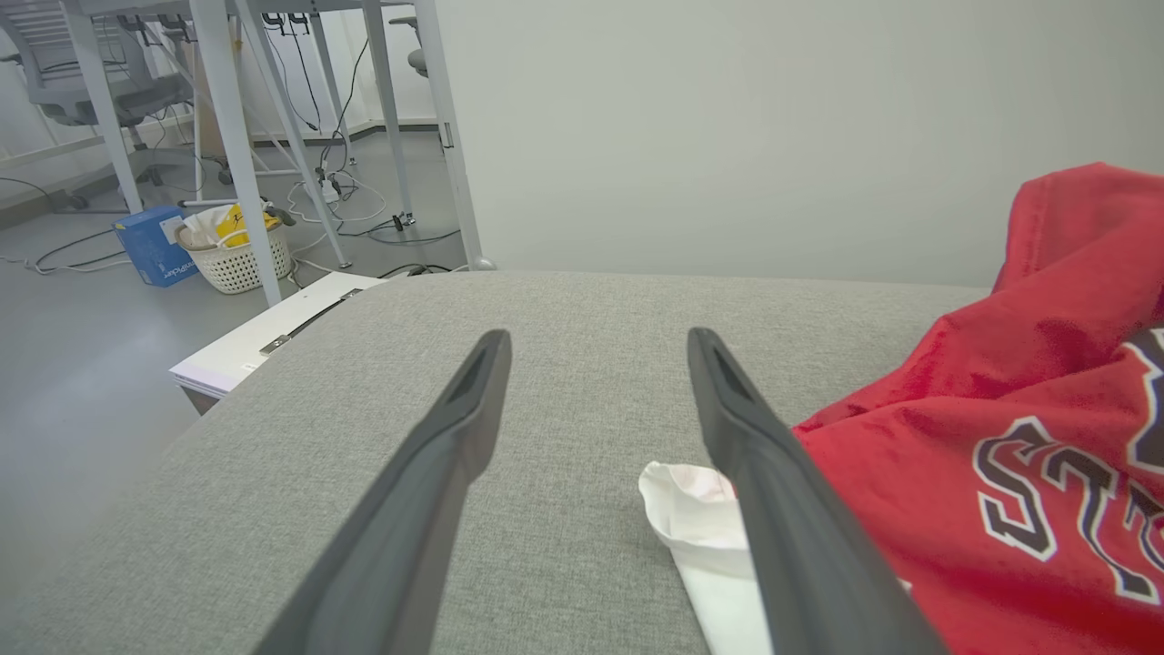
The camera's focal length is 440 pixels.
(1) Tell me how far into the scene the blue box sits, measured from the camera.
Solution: The distance between the lens and the blue box is 1218 mm.
